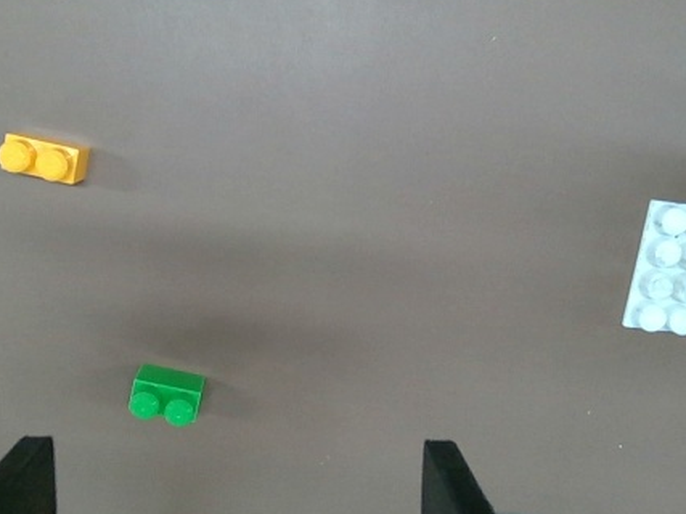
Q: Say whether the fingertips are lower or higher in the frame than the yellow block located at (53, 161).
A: lower
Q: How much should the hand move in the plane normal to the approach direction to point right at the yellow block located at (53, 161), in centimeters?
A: 18.0cm left / 7.7cm up
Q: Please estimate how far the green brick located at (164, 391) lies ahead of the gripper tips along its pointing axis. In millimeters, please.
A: 397mm
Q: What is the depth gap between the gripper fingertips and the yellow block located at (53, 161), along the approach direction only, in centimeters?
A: 36.2cm
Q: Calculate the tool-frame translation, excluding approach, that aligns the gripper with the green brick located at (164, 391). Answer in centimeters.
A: 9.8cm left / 13.3cm down
